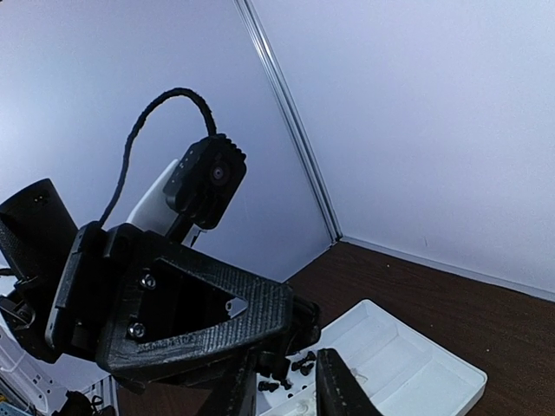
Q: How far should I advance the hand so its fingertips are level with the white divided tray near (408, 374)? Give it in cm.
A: 16.6
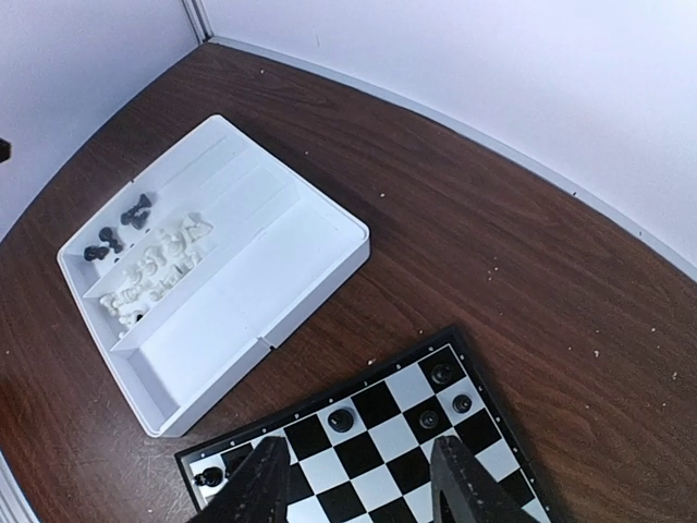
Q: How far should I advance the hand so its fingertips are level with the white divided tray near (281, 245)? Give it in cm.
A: 28.6
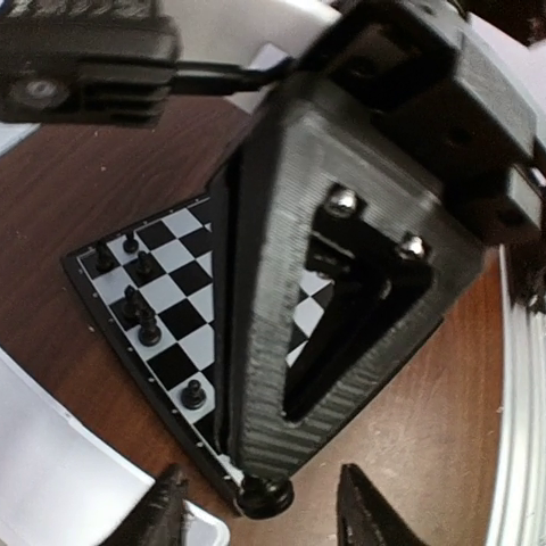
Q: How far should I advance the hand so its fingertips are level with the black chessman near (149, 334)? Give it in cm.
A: 19.2
